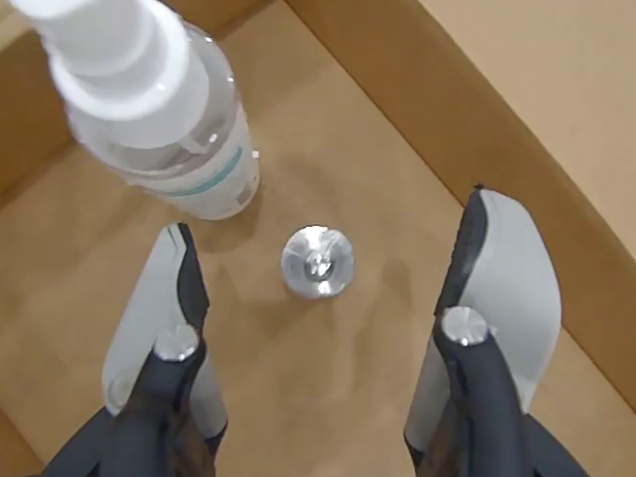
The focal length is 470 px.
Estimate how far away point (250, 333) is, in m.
0.194
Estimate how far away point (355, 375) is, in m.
0.195
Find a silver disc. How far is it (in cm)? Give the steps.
Location: (319, 260)
Endpoints: (280, 262), (354, 262)
Size in pixels = 354 - 280 = 74 px
Physical size ~ 3.1 cm
Distance = focal length * physical size / size in pixels = 470 * 3.1 / 74 = 19.7 cm
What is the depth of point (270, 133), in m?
0.204
